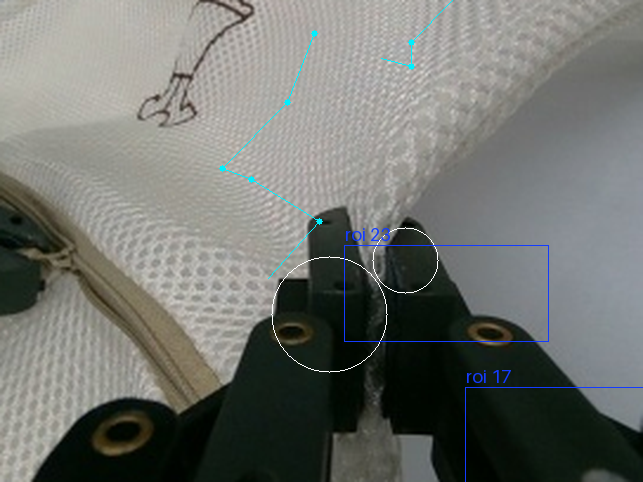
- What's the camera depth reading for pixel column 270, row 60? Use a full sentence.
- The range from the camera to pixel column 270, row 60 is 230 mm.
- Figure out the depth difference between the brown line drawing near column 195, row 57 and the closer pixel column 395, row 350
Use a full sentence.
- Subtracting the depth of pixel column 395, row 350 from that of the brown line drawing near column 195, row 57 gives 169 mm.
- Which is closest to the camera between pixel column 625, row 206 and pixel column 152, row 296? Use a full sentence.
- Comparing pixel column 625, row 206 with pixel column 152, row 296, the nearer to the camera is pixel column 152, row 296.
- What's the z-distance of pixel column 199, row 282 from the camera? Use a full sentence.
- Pixel column 199, row 282 appears at a camera distance of 139 mm.
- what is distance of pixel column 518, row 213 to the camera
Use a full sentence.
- The camera is separated from pixel column 518, row 213 by 183 mm.
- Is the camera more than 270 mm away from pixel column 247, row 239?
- No.
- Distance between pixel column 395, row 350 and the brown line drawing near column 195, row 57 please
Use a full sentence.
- The segment joining pixel column 395, row 350 and the brown line drawing near column 195, row 57 has a length of 213 mm.
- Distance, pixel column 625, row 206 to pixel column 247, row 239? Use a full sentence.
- The distance of pixel column 625, row 206 from pixel column 247, row 239 is about 132 mm.
